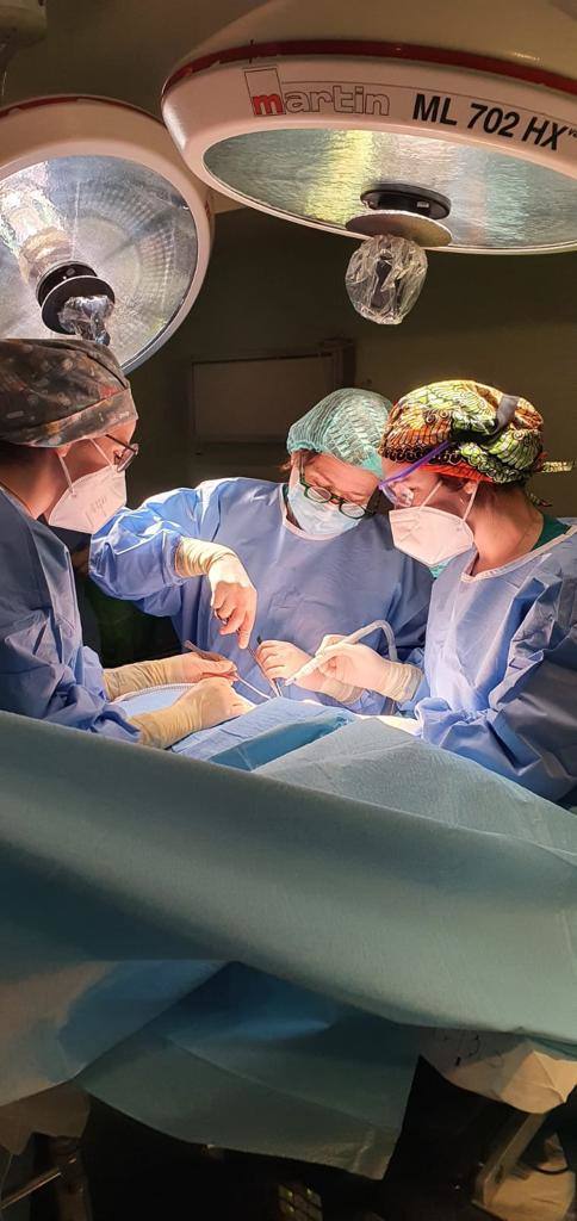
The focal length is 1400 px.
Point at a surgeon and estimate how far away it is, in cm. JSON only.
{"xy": [279, 551], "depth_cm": 235.3}
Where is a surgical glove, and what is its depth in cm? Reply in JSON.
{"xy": [167, 673], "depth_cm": 225.2}
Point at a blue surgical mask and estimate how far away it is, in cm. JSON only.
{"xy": [316, 513], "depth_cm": 227.7}
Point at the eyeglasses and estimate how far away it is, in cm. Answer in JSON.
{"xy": [335, 500], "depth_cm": 224.7}
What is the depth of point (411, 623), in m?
2.347
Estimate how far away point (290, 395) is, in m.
2.334
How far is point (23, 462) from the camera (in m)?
1.967
